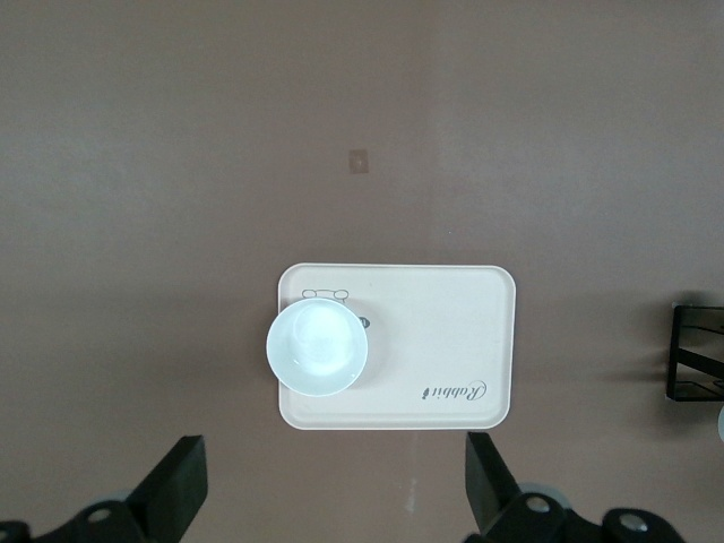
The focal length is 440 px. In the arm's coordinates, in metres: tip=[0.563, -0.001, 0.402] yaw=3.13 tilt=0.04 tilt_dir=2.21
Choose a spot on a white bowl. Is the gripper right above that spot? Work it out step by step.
White bowl: at (318, 338)
Spot straight below the gripper: (350, 287)
Error right in the picture ≈ -0.042 m
Error up in the picture ≈ -0.061 m
Picture right, in the arm's axes = (cos(yaw), sin(yaw)) = (cos(3.13), sin(3.13)) = (-1.000, 0.012)
Picture up, in the arm's axes = (-sin(yaw), cos(yaw)) = (-0.012, -1.000)
Move = error right × picture right + error up × picture up = -0.042 × (-1.000, 0.012) + (-0.061) × (-0.012, -1.000) = (0.043, 0.060) m
Goal = tip + move = (0.563, -0.001) + (0.043, 0.060) = (0.606, 0.059) m
Distance to move = √(0.043² + 0.060²) = 0.074 m
Lined up (within 0.02 m)? 0.074 ≥ 0.02, so no
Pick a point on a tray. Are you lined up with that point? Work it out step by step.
Tray: at (438, 321)
Spot straight below the gripper: (350, 287)
Error right in the picture ≈ 0.114 m
Error up in the picture ≈ -0.048 m
Picture right, in the arm's axes = (cos(yaw), sin(yaw)) = (cos(3.13), sin(3.13)) = (-1.000, 0.012)
Picture up, in the arm's axes = (-sin(yaw), cos(yaw)) = (-0.012, -1.000)
Move = error right × picture right + error up × picture up = 0.114 × (-1.000, 0.012) + (-0.048) × (-0.012, -1.000) = (-0.113, 0.049) m
Goal = tip + move = (0.563, -0.001) + (-0.113, 0.049) = (0.450, 0.048) m
Distance to move = √((-0.113)² + 0.049²) = 0.123 m
Lined up (within 0.02 m)? 0.123 ≥ 0.02, so no
